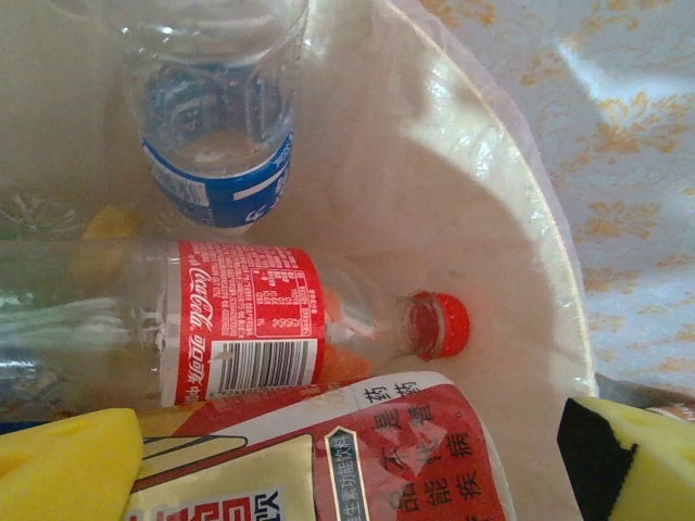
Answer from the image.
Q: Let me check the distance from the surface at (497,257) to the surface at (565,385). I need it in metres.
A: ~0.057 m
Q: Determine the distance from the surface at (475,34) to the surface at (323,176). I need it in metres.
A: ~0.110 m
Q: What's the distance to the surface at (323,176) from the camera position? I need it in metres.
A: ~0.236 m
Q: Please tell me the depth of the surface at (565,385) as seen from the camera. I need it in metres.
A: ~0.145 m
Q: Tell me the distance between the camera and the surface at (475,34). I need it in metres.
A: ~0.225 m
